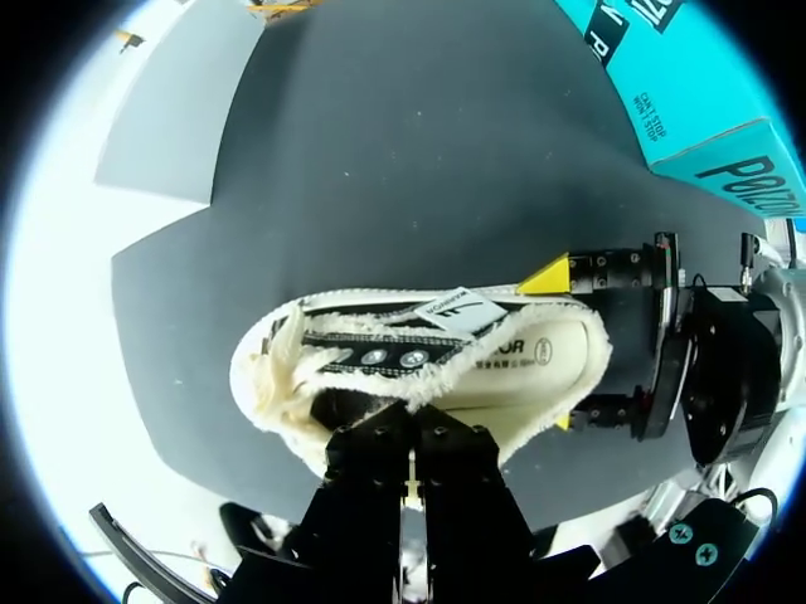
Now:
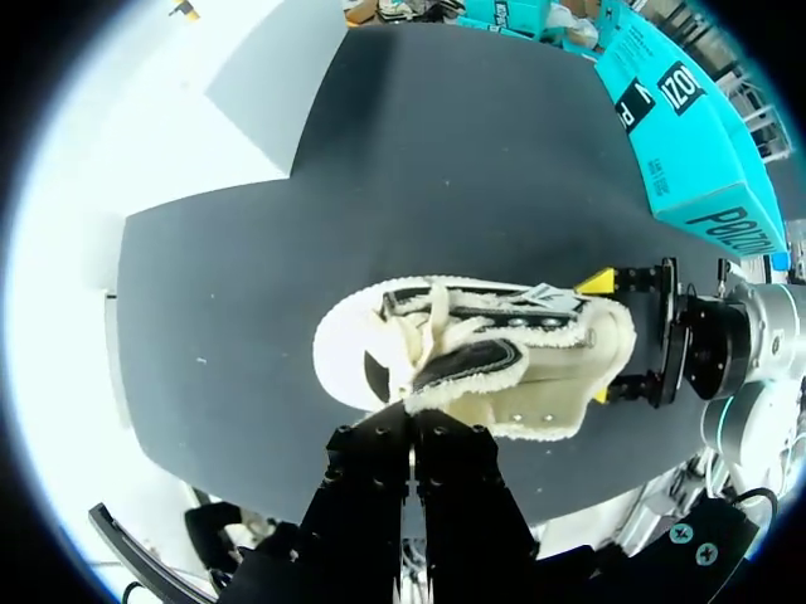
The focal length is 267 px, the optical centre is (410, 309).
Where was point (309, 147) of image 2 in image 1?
[226, 167]
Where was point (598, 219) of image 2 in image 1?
[570, 181]
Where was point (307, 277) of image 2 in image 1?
[237, 301]
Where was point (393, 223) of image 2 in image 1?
[300, 233]
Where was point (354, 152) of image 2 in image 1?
[263, 162]
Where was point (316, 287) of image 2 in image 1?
[245, 310]
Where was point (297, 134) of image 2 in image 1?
[213, 157]
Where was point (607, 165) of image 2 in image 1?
[580, 108]
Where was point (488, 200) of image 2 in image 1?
[404, 183]
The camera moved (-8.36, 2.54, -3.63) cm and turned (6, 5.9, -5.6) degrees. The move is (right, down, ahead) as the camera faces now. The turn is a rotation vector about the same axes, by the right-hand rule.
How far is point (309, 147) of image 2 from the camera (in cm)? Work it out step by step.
In image 1: (226, 167)
Lens distortion: too large to triangulate
Depth ~ 22.0 cm
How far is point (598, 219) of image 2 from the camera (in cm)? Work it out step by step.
In image 1: (570, 181)
Lens distortion: too large to triangulate
Depth ~ 21.3 cm
